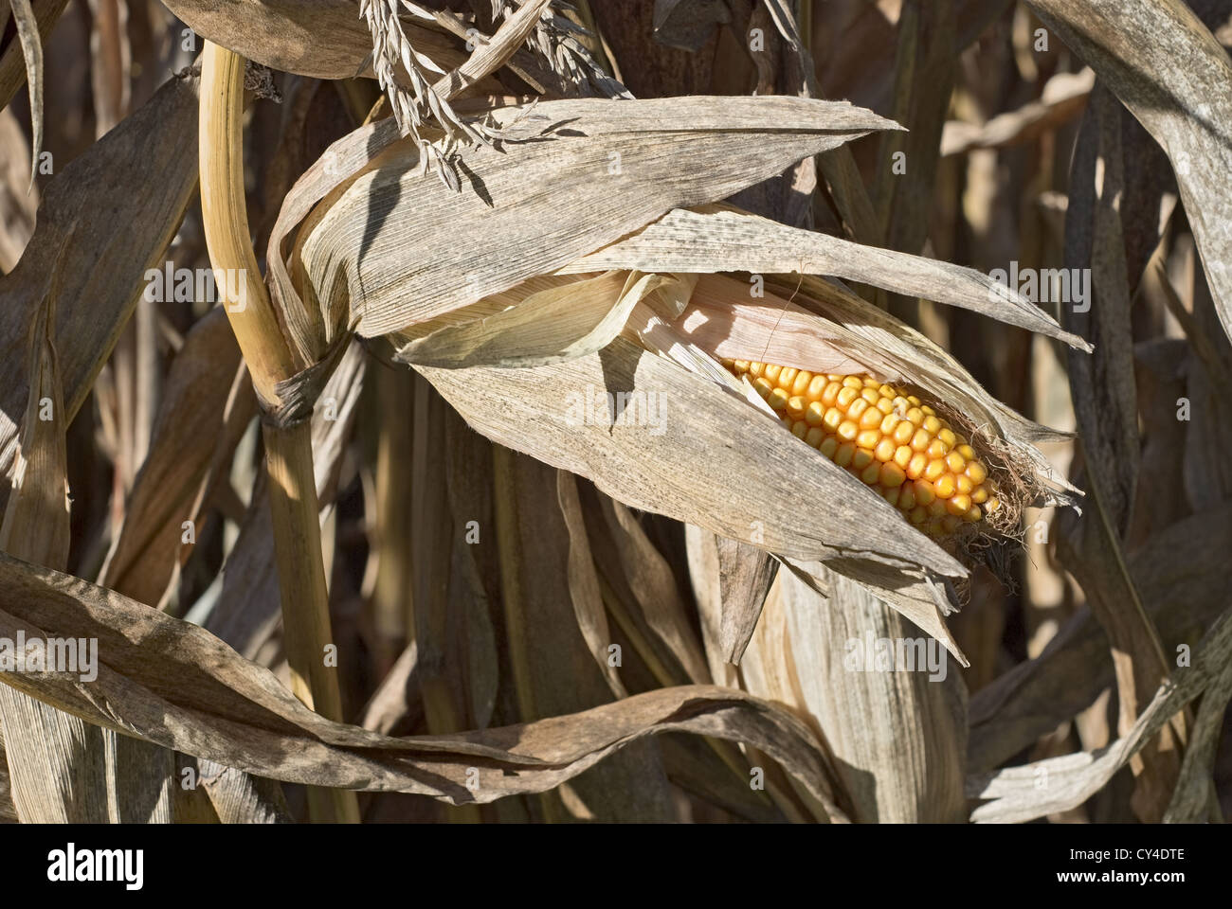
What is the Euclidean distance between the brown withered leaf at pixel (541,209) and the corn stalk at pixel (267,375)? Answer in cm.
About 10.5 centimetres, straight-line.
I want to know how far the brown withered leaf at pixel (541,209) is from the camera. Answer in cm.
Around 39.8 centimetres.
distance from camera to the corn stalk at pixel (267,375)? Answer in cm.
Maybe 44.2 centimetres.
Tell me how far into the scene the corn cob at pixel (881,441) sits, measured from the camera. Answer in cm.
I'd say 39.4 centimetres.
